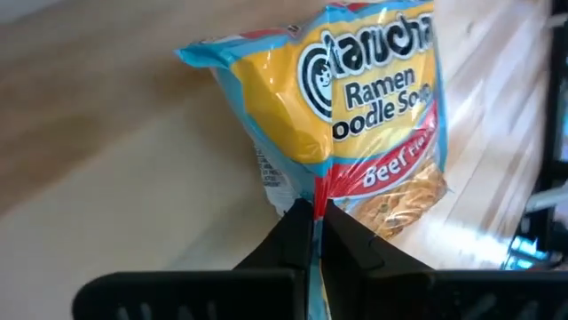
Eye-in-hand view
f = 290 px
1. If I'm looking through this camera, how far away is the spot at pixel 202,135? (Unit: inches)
3.6 inches.
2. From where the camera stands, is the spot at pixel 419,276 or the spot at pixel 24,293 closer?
The spot at pixel 419,276.
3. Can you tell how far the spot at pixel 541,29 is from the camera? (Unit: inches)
14.4 inches.
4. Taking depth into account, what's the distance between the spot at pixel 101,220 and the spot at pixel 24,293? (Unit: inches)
0.9 inches.
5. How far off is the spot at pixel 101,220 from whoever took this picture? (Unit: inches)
3.0 inches.
